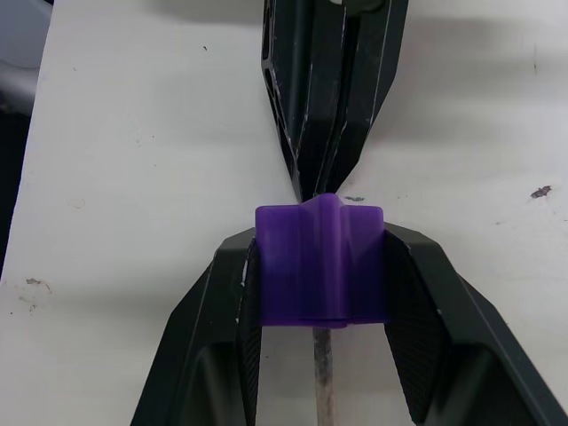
The range from the camera to the purple block seen at <321, 264> is 0.078 m.
A gripper closing on the purple block seen at <321, 264> needs an opening of about 0.029 m.
